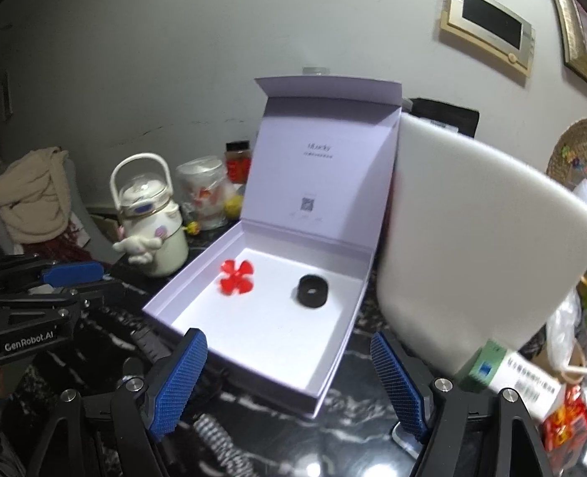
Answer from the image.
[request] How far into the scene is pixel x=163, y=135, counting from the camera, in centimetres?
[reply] 65.9
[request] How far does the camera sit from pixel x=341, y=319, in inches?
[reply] 12.6
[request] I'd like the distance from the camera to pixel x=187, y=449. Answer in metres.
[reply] 0.174
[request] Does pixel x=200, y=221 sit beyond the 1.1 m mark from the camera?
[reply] no
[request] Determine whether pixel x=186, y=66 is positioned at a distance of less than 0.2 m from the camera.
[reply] no
